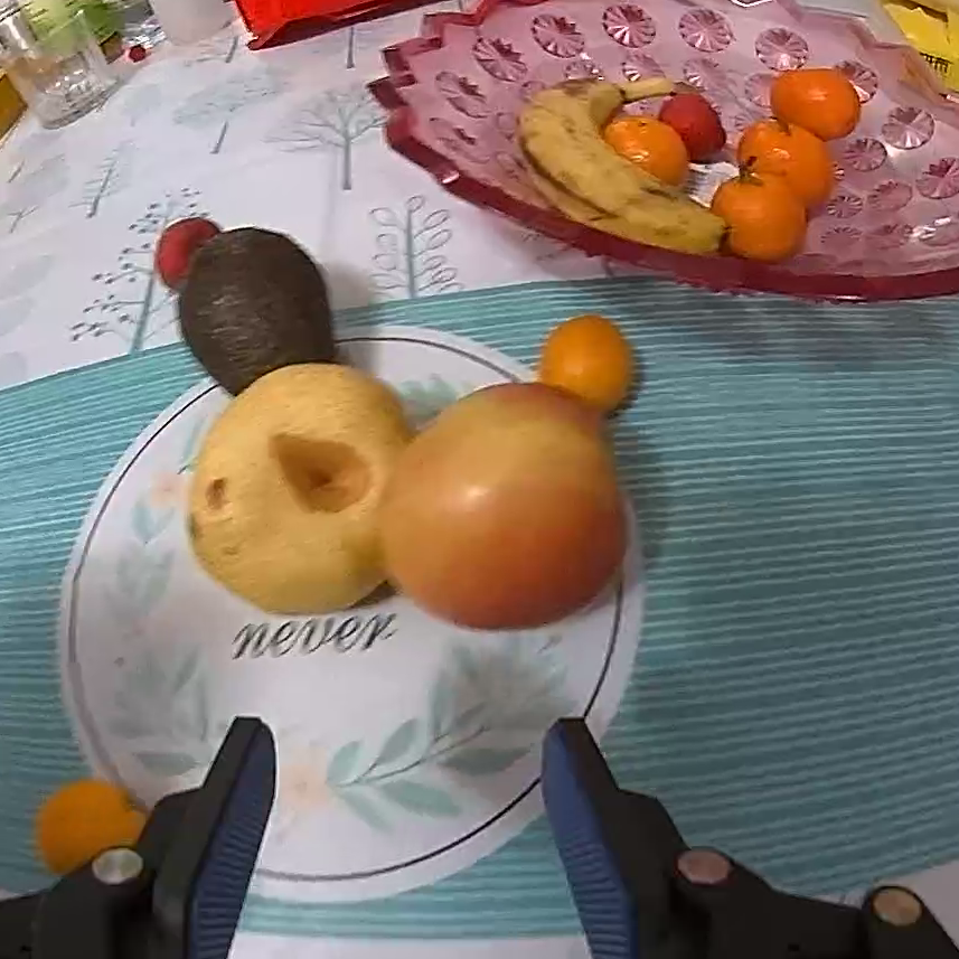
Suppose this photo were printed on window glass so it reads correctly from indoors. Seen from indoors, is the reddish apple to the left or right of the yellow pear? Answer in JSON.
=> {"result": "right"}
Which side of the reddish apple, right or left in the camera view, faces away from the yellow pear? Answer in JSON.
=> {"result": "right"}
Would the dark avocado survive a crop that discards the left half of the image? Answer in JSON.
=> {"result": "no"}
